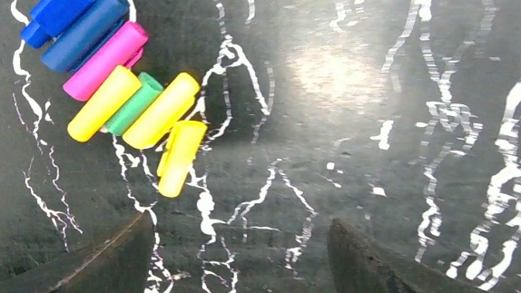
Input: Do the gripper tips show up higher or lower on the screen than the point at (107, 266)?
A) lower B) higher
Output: B
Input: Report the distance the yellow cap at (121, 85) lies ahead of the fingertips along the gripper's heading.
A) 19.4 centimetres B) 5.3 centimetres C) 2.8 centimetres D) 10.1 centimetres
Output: B
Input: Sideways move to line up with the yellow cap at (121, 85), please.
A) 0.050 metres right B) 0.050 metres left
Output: B
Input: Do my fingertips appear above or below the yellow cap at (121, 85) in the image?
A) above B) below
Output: B
